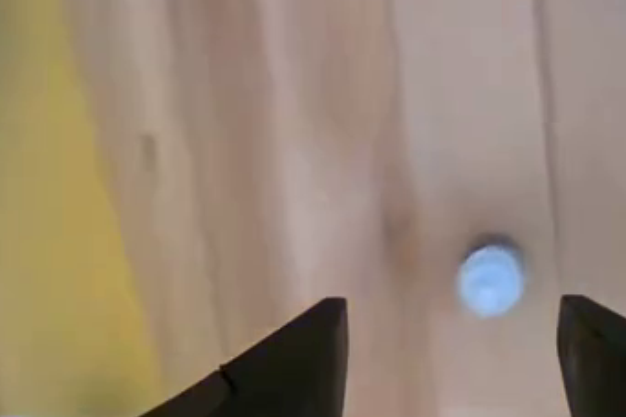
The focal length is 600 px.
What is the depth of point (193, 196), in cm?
20.8
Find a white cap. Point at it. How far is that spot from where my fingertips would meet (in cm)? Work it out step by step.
Where the fingertips would meet: pixel (458, 327), depth ≈ 11.0 cm
White cap: pixel (491, 280), depth ≈ 15.9 cm
Ahead = object depth - fingertip depth = 15.9 - 11.0 = 4.9 cm
Right of the fingertips ≈ 1.3 cm
Down from the fingertips ≈ -0.4 cm
Straight-line distance = √(ahead² + right² + down²) = √(4.9² + 1.3² + (-0.4)²) = 5.1 cm
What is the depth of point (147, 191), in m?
0.211
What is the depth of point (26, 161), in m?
0.219
